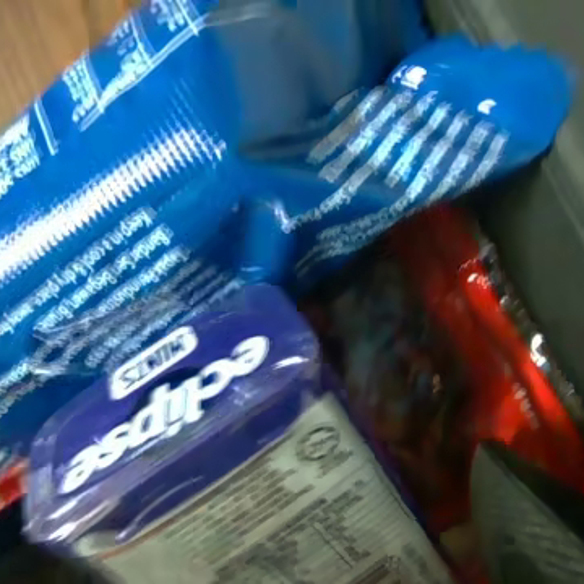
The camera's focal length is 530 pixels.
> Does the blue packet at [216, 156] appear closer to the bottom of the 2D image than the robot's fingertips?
no
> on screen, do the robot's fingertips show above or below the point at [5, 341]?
below
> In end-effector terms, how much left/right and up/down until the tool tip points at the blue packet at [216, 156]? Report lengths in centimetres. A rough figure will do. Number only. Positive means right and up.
[-1, 6]
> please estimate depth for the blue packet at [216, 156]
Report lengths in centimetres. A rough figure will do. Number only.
6
